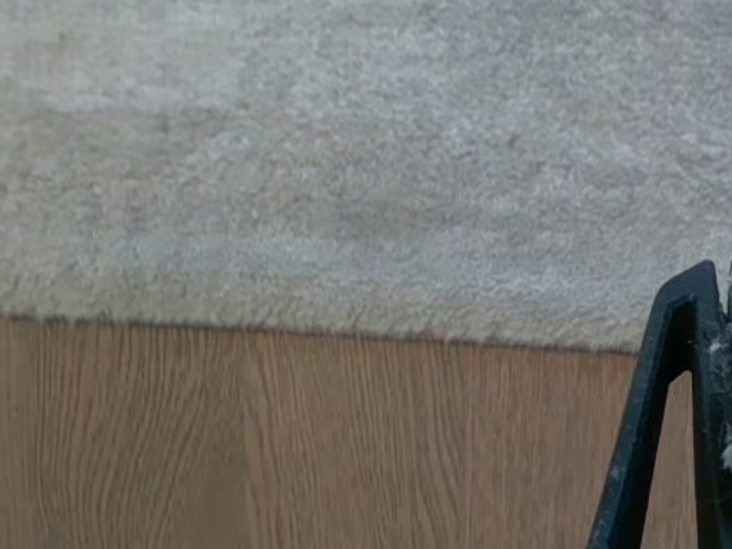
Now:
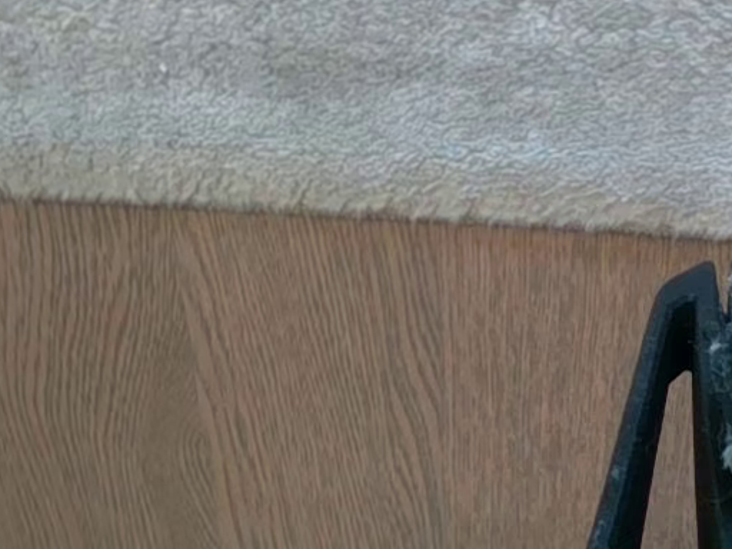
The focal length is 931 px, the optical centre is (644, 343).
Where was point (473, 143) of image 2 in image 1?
[500, 276]
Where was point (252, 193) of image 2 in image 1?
[314, 317]
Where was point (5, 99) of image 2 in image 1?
[122, 239]
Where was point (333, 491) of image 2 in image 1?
out of view
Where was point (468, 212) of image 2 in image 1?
[493, 333]
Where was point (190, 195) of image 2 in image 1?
[263, 318]
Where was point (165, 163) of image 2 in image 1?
[245, 291]
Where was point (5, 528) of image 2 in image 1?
out of view
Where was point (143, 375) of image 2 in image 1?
[200, 478]
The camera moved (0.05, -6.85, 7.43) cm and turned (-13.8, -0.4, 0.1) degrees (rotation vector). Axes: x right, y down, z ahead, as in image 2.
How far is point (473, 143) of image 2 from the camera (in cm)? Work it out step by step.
In image 1: (500, 276)
Lens distortion: small
With the camera's turn undone = (500, 276) rotated by (13.8, 0.4, -0.1) degrees = (500, 42)
Shift in y = 42 - 143 = -101 px
Pixels from centre = 42 - 343 = -301 px
Depth = (focal length * move down - pixels from centre * move ahead) / shift = (931 * (-6.85) - (-301) * 7.43) / (-101) = (-6377.35 - (-2236.43)) / (-101) = -4140.92 / (-101) = 41.0 cm
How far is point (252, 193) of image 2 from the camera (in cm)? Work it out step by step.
In image 1: (314, 317)
Lens distortion: small
With the camera's turn undone = (314, 317) rotated by (13.8, 0.4, -0.1) degrees = (309, 88)
Shift in y = 88 - 193 = -105 px
Pixels from centre = 88 - 343 = -255 px
Depth = (focal length * move down - pixels from centre * move ahead) / shift = (931 * (-6.85) - (-255) * 7.43) / (-105) = (-6377.35 - (-1894.65)) / (-105) = -4482.7 / (-105) = 42.7 cm
